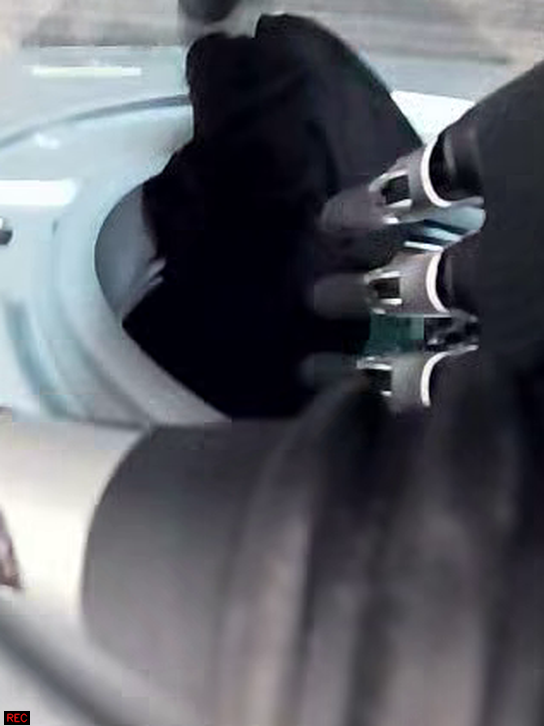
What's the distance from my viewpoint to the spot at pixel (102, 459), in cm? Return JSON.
{"estimate_cm": 8.3}

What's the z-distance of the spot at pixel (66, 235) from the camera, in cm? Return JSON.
{"estimate_cm": 23.3}

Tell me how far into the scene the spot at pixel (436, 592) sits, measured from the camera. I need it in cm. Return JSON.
{"estimate_cm": 6.3}

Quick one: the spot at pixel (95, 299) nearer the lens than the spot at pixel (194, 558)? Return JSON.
{"estimate": false}

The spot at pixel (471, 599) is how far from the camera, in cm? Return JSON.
{"estimate_cm": 6.2}

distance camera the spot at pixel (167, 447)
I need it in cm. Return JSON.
{"estimate_cm": 8.1}

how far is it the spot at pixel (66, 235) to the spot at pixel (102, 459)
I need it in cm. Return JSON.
{"estimate_cm": 18.2}

